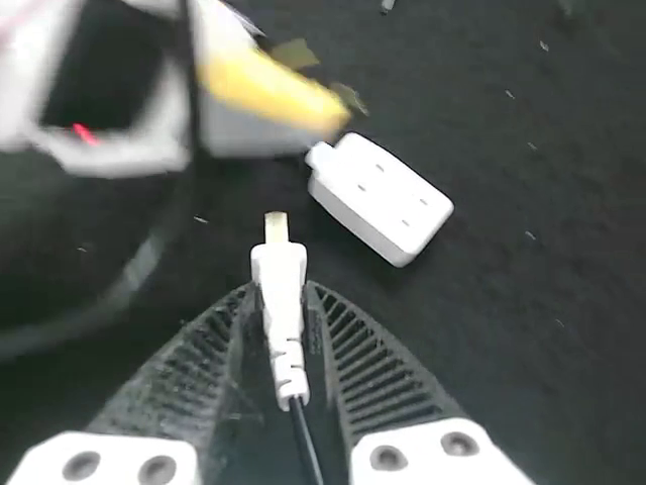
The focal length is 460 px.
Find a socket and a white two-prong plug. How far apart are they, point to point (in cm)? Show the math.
Socket: pixel (383, 197), depth ≈ 16.7 cm
White two-prong plug: pixel (278, 262), depth ≈ 12.3 cm
Gap across the image ≈ 4.0 cm
Depth gap = 16.7 - 12.3 = 4.4 cm
Distance = √(gap across the image² + depth gap²) = √(4.0² + 4.4²) = 5.9 cm
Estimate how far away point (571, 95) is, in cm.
21.7
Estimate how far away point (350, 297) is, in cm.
17.3
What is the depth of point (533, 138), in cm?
20.6
